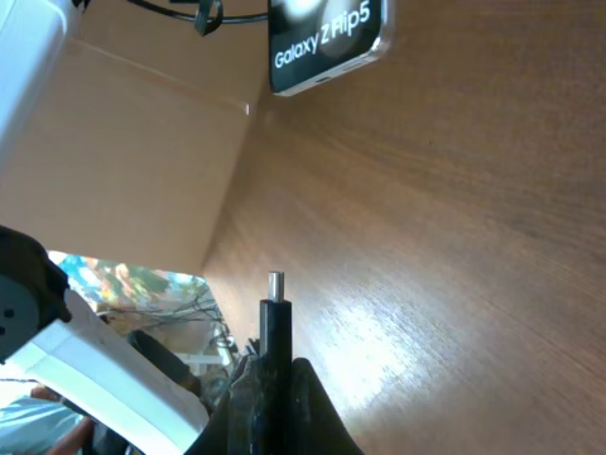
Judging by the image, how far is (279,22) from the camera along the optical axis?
17.7cm

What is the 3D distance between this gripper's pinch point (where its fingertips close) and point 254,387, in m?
0.020

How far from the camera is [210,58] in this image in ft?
2.580

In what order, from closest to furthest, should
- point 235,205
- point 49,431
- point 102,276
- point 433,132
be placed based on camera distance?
point 433,132, point 235,205, point 49,431, point 102,276

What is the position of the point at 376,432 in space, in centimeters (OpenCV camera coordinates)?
(7.4, 20.6, 41.4)

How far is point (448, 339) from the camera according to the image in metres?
0.365

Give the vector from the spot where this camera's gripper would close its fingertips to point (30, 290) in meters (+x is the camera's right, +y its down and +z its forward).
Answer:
(-0.179, 0.008, 0.172)

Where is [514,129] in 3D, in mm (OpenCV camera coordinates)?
(178, -82, 352)

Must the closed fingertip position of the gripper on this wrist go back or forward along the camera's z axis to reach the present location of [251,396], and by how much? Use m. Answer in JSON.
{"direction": "back", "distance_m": 0.023}

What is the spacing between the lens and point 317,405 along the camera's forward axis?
6.9 cm

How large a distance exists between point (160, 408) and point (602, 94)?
430 mm

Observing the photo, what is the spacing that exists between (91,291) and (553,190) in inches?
106.78

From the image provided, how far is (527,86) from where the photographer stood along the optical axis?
13.78 inches

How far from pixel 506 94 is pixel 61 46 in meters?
0.350

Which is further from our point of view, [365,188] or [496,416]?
[365,188]

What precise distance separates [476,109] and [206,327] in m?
2.454

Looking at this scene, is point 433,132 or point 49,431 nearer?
point 433,132

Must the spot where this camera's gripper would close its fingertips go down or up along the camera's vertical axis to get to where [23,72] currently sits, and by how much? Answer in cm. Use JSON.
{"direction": "up", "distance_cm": 12.9}

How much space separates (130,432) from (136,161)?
577 mm

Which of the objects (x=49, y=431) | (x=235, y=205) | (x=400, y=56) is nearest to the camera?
(x=400, y=56)

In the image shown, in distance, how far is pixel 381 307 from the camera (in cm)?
44.1

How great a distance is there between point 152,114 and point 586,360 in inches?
29.93

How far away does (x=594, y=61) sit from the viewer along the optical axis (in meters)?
0.309

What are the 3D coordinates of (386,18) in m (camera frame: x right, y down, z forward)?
(0.027, -0.067, 0.131)

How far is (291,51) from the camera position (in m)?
0.171

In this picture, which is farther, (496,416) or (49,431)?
(49,431)

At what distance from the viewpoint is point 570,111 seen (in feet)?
1.037
